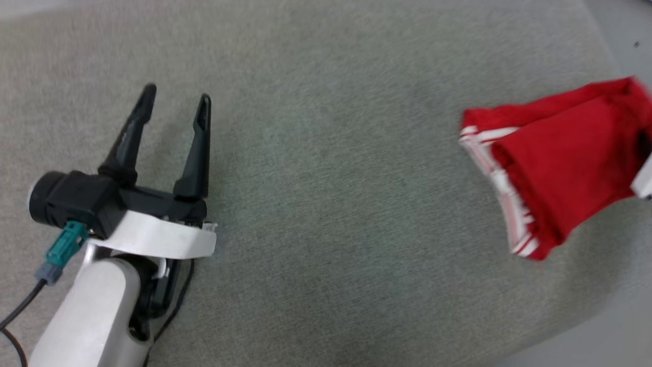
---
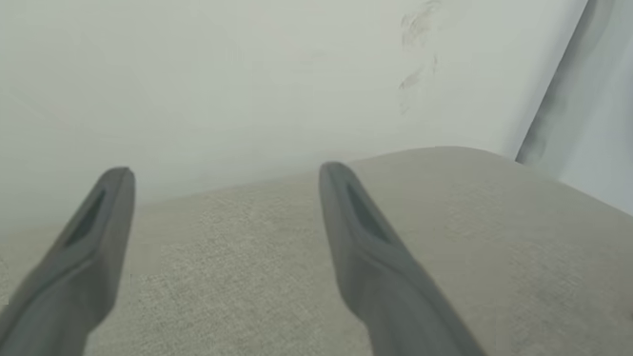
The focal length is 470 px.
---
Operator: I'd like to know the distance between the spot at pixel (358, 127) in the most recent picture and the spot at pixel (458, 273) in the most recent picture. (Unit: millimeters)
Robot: 411
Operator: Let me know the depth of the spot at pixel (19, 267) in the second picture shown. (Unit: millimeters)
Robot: 252
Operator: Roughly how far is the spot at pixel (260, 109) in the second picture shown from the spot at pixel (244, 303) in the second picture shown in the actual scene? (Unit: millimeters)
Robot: 351
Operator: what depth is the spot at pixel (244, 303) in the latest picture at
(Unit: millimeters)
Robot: 262
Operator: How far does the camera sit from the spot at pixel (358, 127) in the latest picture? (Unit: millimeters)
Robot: 716
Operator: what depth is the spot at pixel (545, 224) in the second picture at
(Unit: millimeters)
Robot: 434
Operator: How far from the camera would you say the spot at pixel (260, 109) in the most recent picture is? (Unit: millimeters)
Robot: 575
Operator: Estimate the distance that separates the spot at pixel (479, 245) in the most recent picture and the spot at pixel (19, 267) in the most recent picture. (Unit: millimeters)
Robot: 316
